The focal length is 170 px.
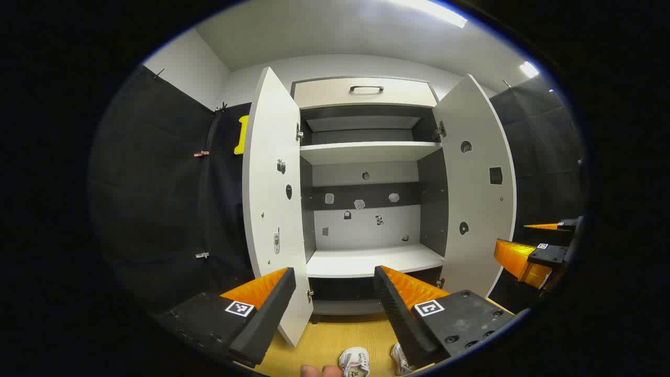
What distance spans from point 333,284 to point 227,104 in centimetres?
155.9

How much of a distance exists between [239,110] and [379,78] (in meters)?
0.983

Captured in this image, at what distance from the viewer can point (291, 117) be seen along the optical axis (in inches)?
16.68

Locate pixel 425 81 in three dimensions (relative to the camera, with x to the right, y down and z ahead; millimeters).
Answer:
(373, -505, 468)

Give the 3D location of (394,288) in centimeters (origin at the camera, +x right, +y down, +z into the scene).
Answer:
(4.3, 8.0, 9.5)

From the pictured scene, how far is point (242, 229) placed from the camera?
2.830 feet

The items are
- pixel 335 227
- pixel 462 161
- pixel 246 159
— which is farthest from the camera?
pixel 335 227

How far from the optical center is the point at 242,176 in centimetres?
22.8

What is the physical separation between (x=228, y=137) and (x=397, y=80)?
1042 millimetres

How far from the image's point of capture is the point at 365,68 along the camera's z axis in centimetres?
102.4

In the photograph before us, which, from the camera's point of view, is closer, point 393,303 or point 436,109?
point 393,303

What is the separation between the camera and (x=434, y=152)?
1.738 ft

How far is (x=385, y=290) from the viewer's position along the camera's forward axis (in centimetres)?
10.1

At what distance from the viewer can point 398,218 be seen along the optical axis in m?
0.718

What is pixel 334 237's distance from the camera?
73.9cm

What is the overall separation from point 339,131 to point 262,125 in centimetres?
54.6

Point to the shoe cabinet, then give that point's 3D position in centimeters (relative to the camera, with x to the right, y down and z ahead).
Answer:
[366,152], at (11.3, -15.5, 57.2)

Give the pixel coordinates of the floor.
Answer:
[335,340]

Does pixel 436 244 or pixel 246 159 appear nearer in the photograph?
pixel 246 159
